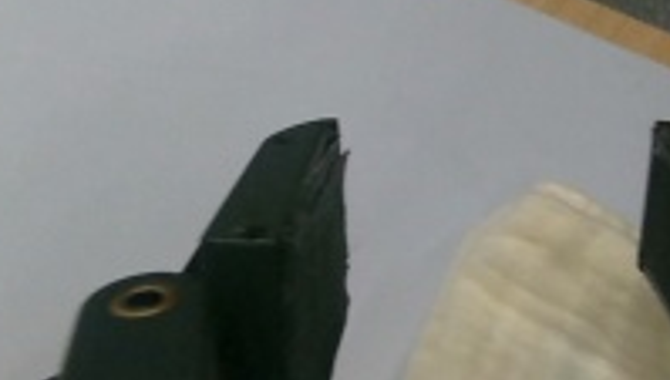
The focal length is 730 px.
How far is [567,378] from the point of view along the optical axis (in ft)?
0.51

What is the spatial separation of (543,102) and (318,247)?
13.5cm

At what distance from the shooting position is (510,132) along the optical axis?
0.20 metres

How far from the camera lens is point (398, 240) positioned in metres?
0.18

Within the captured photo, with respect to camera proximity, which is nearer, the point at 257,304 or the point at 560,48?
the point at 257,304

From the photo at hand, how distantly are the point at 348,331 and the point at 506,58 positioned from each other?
0.323 ft

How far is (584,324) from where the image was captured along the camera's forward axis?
16.3cm

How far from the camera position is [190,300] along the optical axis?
76 millimetres

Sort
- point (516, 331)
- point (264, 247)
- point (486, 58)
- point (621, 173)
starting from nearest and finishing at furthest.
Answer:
point (264, 247) < point (516, 331) < point (621, 173) < point (486, 58)

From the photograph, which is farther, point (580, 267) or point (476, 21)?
point (476, 21)

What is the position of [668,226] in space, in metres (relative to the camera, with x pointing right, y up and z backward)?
(0.049, -0.005, -0.101)

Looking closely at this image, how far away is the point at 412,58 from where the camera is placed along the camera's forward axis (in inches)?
8.49

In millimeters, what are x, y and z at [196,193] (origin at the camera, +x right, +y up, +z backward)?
(-34, -1, -190)

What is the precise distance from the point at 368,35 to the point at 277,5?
3.1 cm

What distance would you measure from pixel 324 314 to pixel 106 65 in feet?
0.49

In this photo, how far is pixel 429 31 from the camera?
0.22 metres

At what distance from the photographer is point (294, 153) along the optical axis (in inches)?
3.88

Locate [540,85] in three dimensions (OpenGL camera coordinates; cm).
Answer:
(6.0, 3.1, -20.8)

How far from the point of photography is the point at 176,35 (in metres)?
0.22

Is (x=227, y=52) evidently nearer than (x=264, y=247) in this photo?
No

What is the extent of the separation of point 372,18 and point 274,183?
5.78 inches

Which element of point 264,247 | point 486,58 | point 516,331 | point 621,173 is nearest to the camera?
point 264,247
